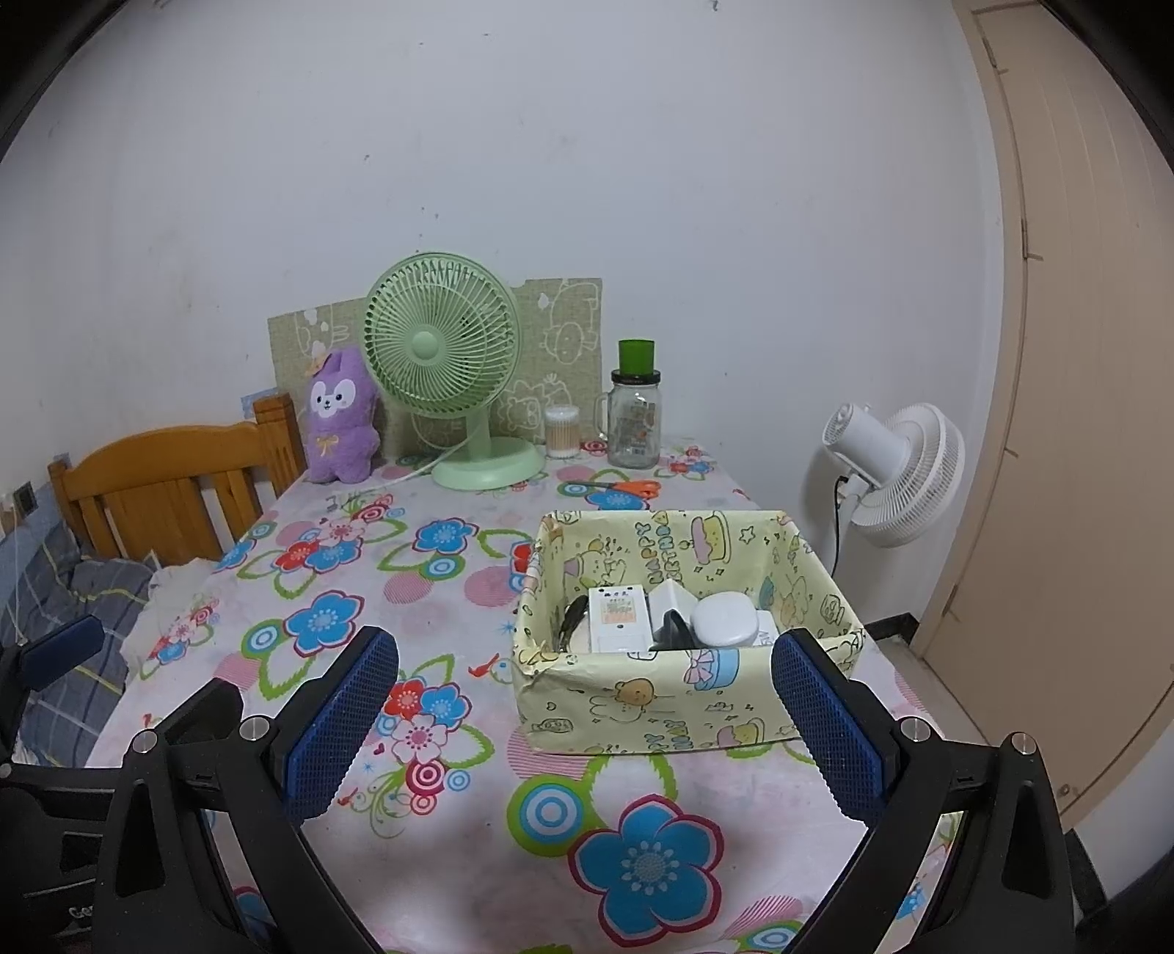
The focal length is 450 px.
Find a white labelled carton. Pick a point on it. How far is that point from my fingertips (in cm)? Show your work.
Where the fingertips would meet: at (587, 627), depth ≈ 12.9 cm
White labelled carton: at (618, 615), depth ≈ 32.6 cm
Ahead = object depth − fingertip depth = 32.6 − 12.9 = 19.7 cm
Right of the fingertips ≈ 2.5 cm
Down from the fingertips ≈ 4.6 cm
Distance = √(ahead² + right² + down²) = √(19.7² + 2.5² + 4.6²) = 20.4 cm
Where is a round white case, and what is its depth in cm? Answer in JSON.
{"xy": [727, 621], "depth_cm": 29.0}
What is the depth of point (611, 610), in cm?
33.0
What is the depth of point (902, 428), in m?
0.69
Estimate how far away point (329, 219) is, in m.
0.56
